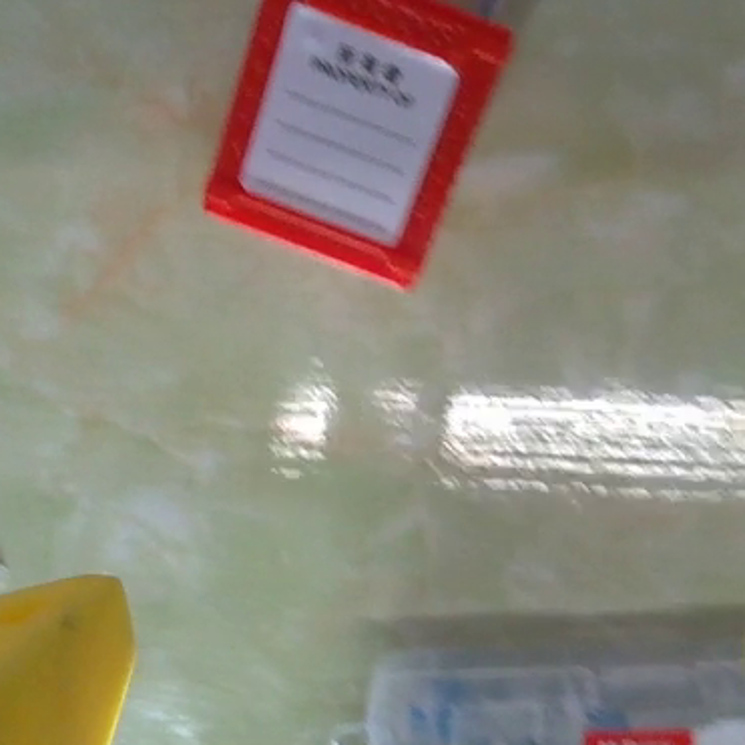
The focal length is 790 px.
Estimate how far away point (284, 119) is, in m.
0.12
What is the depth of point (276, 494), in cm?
17.4
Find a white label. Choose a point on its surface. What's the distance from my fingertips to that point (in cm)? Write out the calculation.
Where the fingertips would meet: at (436, 567), depth: about 9.5 cm
White label: at (358, 101), depth: about 12.3 cm
Ahead = object depth - fingertip depth = 12.3 - 9.5 = 2.8 cm
Right of the fingertips: about -1.2 cm
Down from the fingertips: about -6.4 cm
Total distance = sqrt(ahead^2 + right^2 + down^2) = sqrt(2.8^2 + (-1.2)^2 + (-6.4)^2) = 7.1 cm
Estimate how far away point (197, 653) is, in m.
0.19
